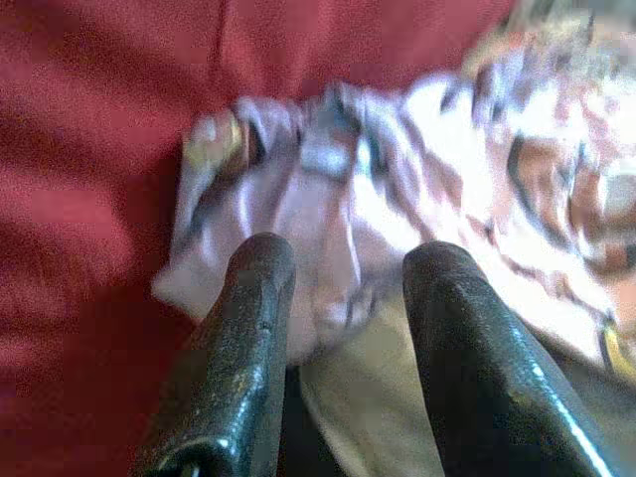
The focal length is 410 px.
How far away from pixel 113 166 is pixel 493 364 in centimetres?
28.8

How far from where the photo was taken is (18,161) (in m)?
0.226

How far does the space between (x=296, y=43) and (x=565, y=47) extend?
864 mm

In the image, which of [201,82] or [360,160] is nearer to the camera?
[201,82]

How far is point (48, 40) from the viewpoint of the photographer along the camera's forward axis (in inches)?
7.80

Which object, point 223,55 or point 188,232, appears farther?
point 188,232

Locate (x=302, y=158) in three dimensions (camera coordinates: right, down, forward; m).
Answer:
(-0.013, -0.071, 0.356)

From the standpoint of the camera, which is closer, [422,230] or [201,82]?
[201,82]

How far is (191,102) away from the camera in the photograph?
1.007 ft

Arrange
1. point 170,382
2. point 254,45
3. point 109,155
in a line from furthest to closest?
point 254,45 → point 109,155 → point 170,382

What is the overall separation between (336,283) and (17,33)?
0.819 ft

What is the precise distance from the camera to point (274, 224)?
0.331m

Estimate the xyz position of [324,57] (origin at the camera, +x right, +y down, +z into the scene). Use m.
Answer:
(0.008, -0.190, 0.419)

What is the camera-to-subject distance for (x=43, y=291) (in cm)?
29.6

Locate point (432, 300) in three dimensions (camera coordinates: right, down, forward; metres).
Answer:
(0.023, 0.012, 0.081)

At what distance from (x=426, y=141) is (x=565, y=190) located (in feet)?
0.513

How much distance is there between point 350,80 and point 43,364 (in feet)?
1.404

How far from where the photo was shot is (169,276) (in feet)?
1.095

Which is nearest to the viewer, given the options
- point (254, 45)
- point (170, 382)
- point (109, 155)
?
point (170, 382)

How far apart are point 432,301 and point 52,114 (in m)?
0.237

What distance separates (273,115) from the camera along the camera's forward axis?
0.380 metres

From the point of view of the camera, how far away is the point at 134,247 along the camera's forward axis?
337mm

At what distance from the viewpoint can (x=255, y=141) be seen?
36.9 centimetres
